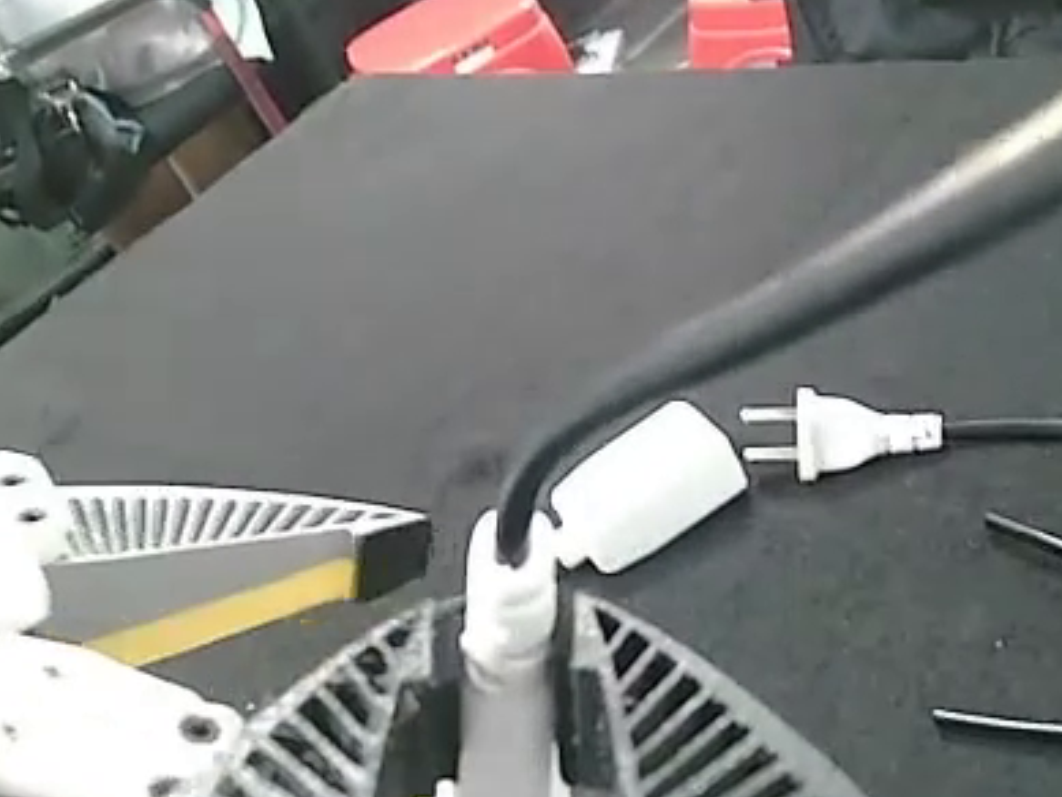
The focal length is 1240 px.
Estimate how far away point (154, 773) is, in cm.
16.5
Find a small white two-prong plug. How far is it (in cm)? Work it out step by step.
Position in the image: (839, 432)
Endpoints: (833, 395), (850, 467)
Size in pixels = √((850 − 833)² + (467 − 395)²) = 74 px
Actual size ≈ 2.0 cm
Distance from the camera = focal length × actual size / size in pixels = 1240 × 2.0 / 74 = 33.5 cm
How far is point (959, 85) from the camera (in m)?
0.49
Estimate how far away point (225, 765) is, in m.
0.10
